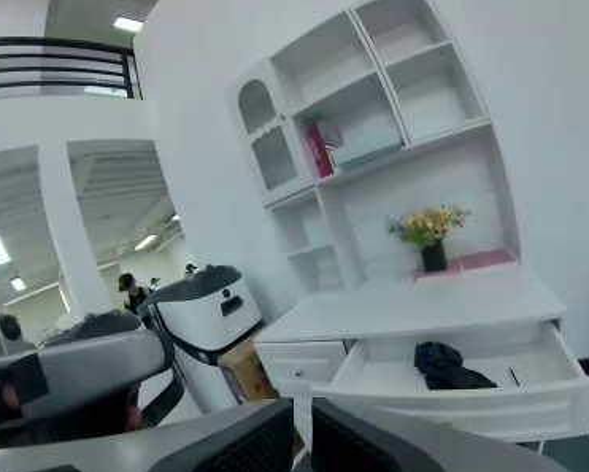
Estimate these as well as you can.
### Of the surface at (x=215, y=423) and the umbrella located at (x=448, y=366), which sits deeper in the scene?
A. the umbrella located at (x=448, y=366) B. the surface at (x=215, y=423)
A

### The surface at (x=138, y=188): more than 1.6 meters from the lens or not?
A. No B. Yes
B

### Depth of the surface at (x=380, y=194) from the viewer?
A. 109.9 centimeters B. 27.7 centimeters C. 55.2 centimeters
A

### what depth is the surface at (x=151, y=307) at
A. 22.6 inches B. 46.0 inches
B

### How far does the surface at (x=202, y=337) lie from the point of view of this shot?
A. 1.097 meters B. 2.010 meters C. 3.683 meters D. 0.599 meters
A

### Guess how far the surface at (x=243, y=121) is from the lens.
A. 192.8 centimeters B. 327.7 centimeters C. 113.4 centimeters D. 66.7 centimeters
C

